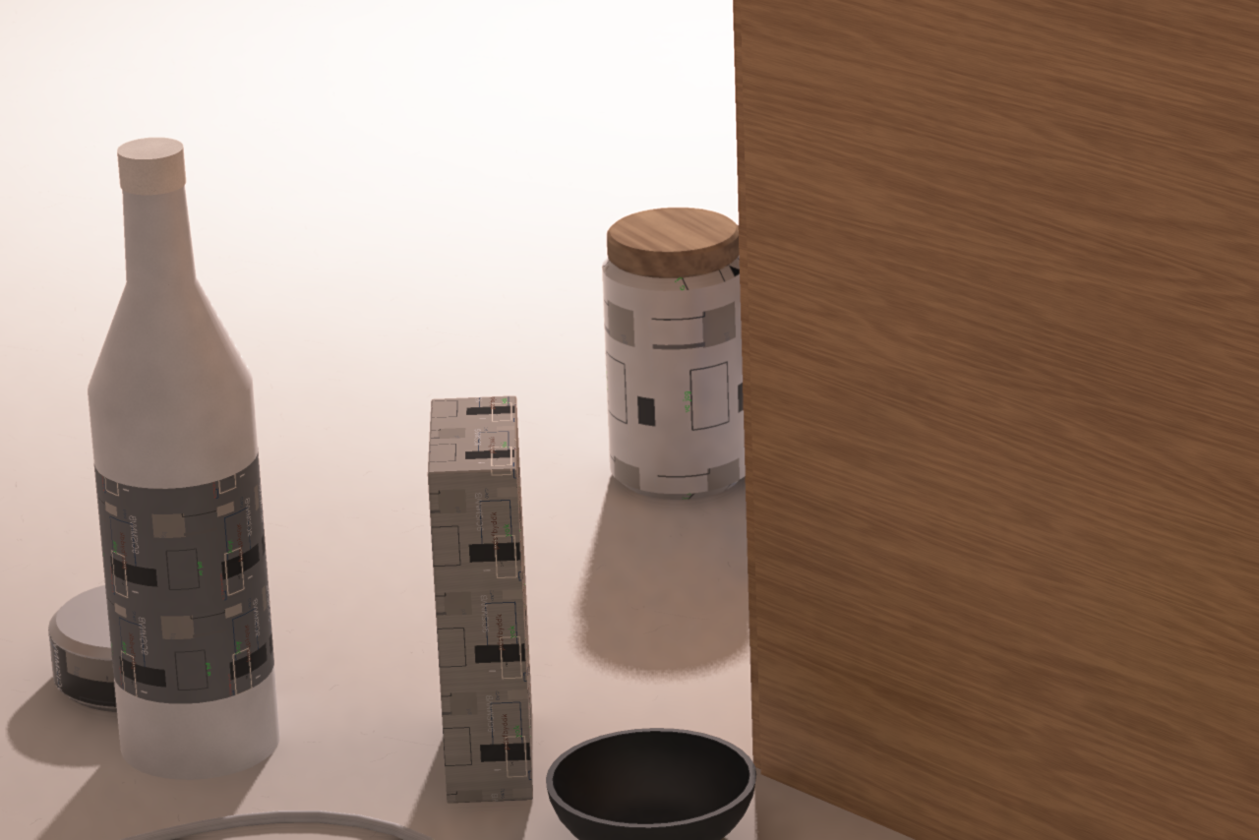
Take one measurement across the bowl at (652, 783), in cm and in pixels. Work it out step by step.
Actual size: about 9.4 cm
Edge pixels: (546, 783), (754, 783)
Apparent size = 754 - 546 = 208 px
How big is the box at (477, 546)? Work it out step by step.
Actual size: about 18.6 cm
Edge pixels: (470, 398), (490, 801)
Apparent size = sqrt((490 - 470)^2 + (801 - 398)^2) = 403 px
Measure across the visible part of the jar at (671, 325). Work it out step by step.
Actual size: about 15.5 cm
Edge pixels: (669, 208), (676, 499)
Apparent size = sqrt((676 - 669)^2 + (499 - 208)^2) = 291 px
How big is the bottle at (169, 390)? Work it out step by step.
Actual size: about 30.6 cm
Edge pixels: (147, 138), (205, 778)
Apparent size = sqrt((205 - 147)^2 + (778 - 138)^2) = 643 px
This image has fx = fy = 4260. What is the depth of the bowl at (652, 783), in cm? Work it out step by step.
Distance = focal length * actual size / apparent size = 4260 * 9.4 / 208 = 192.5 cm
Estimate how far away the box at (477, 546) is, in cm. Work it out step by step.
Distance = focal length * actual size / apparent size = 4260 * 18.6 / 403 = 196.6 cm
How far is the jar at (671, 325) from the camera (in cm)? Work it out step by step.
Distance = focal length * actual size / apparent size = 4260 * 15.5 / 291 = 226.9 cm
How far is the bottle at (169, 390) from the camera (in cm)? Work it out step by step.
Distance = focal length * actual size / apparent size = 4260 * 30.6 / 643 = 202.7 cm
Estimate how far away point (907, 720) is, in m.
1.905
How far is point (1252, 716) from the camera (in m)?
1.754
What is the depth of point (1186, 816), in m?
1.799
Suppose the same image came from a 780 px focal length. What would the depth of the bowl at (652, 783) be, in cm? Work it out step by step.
Distance = focal length * actual size / apparent size = 780 * 9.4 / 208 = 35.2 cm
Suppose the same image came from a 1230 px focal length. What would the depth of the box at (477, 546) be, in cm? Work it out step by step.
Distance = focal length * actual size / apparent size = 1230 * 18.6 / 403 = 56.8 cm
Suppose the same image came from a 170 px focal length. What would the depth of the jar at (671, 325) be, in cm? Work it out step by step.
Distance = focal length * actual size / apparent size = 170 * 15.5 / 291 = 9.1 cm
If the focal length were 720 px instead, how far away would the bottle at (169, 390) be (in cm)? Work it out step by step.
Distance = focal length * actual size / apparent size = 720 * 30.6 / 643 = 34.3 cm
